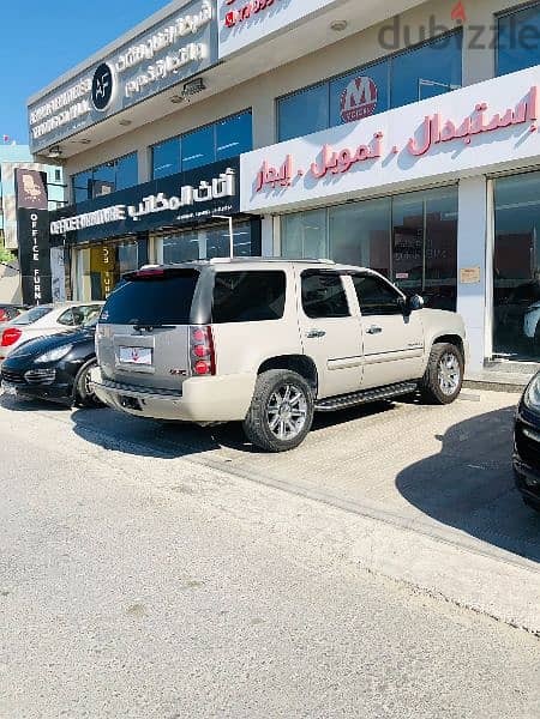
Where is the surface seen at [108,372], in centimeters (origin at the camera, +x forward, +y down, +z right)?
(664, 14, -176)

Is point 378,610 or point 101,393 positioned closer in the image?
point 378,610

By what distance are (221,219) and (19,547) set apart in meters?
11.9

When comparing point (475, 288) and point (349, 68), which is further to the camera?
point (349, 68)

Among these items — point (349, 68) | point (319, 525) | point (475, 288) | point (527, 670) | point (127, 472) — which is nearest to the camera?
point (527, 670)

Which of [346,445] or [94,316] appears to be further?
[94,316]

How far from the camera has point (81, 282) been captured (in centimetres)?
2228

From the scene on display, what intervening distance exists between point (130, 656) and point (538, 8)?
1101 cm

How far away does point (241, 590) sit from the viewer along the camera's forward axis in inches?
136

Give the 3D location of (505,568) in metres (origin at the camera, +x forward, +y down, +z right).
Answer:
(3.68, 1.26, 1.42)

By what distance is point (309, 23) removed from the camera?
11.8 m

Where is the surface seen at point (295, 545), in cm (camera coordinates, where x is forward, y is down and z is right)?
(408, 125, 17)

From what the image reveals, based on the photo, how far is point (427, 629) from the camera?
3039 millimetres

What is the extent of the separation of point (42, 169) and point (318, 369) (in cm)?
2017

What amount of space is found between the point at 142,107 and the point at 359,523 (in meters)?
15.3

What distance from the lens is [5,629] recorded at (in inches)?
121

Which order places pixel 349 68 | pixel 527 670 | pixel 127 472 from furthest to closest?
pixel 349 68 → pixel 127 472 → pixel 527 670

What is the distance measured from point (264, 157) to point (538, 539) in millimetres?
10906

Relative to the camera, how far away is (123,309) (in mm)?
6477

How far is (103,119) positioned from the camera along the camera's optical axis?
1762 cm

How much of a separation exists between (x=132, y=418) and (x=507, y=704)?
6.47m

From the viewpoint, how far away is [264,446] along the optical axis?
244 inches

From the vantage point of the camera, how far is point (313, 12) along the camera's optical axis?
11.3 m
